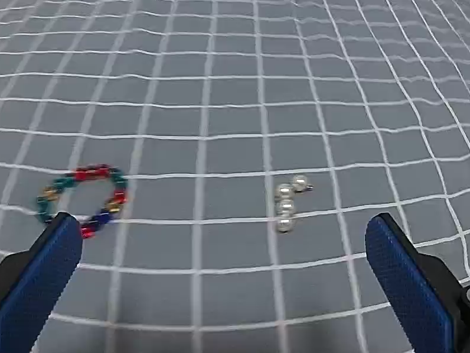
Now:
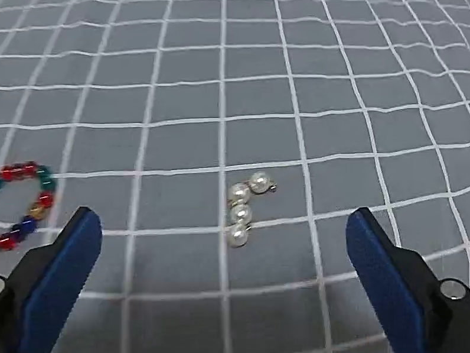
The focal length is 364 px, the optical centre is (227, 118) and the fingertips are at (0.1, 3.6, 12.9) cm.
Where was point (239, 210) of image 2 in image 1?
[285, 204]
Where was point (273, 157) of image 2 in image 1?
[308, 165]
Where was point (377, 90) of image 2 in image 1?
[387, 114]
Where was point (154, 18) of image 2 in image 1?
[200, 50]
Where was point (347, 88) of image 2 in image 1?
[363, 113]
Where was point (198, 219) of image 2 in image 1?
[251, 211]
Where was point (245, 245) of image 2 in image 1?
[290, 231]
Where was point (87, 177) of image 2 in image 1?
[156, 178]
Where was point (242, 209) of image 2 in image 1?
[287, 202]
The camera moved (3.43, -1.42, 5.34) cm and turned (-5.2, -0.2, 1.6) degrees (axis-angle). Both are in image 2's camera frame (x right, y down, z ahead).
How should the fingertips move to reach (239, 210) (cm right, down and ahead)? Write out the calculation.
In image 1: (285, 204)
Lens distortion: small
Without the rotation = (285, 204) rotated by (5.2, 0.2, -1.6) degrees = (287, 168)
Shift in x = 287 - 239 = 48 px
Pixels from centre = 287 - 227 = 60 px
Depth = (focal length · move right - pixels from centre · move ahead) / shift = (364 · 3.43 - 60 · 5.34) / 48 = (1248.52 - 320.4) / 48 = 928.12 / 48 = 19.3 cm
Right of the camera = (x - centre x) · depth / focal length = (239 - 227) · 19.3 / 364 = 0.6 cm
Down from the camera = (y - centre y) · depth / focal length = (210 - 118) · 19.3 / 364 = 4.9 cm
From the fingertips = (right, down, depth) - fingertips = (0.6, 4.9, 19.3) - (0.1, 3.6, 12.9) = (0.5, 1.3, 6.4) cm
Between the fingers? no
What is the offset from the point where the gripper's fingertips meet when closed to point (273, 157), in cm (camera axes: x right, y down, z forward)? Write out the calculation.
In image 1: (308, 165)
Lens distortion: small
Without the rotation = (308, 165) rotated by (5.2, 0.2, -1.6) degrees = (310, 129)
Shift in x = 310 - 273 = 37 px
Pixels from centre = 310 - 227 = 83 px
Depth = (focal length · move right - pixels from centre · move ahead) / shift = (364 · 3.43 - 83 · 5.34) / 37 = (1248.52 - 443.22) / 37 = 805.3 / 37 = 21.8 cm
Right of the camera = (x - centre x) · depth / focal length = (273 - 227) · 21.8 / 364 = 2.8 cm
Down from the camera = (y - centre y) · depth / focal length = (157 - 118) · 21.8 / 364 = 2.3 cm
From the fingertips = (right, down, depth) - fingertips = (2.8, 2.3, 21.8) - (0.1, 3.6, 12.9) = (2.7, -1.3, 8.9) cm
Between the fingers? no
